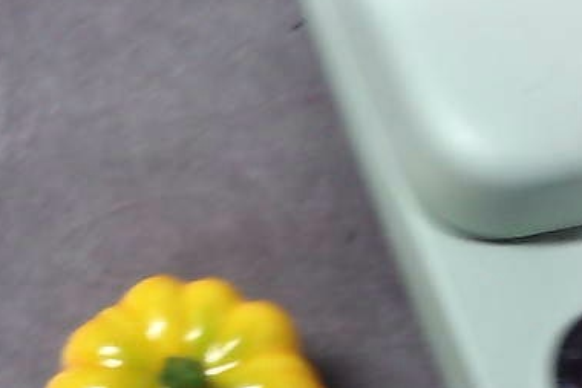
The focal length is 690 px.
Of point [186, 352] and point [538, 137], point [538, 137] is higher.
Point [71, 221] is 0.0cm above the tabletop.
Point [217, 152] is 0.0cm above the tabletop.
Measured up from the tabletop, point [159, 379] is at 5.6cm.
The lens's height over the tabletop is 23.4cm.
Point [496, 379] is 5.6cm above the tabletop.
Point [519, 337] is 5.7cm above the tabletop.
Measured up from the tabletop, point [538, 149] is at 8.8cm.
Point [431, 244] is 5.6cm above the tabletop.
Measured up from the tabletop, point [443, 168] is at 7.8cm.
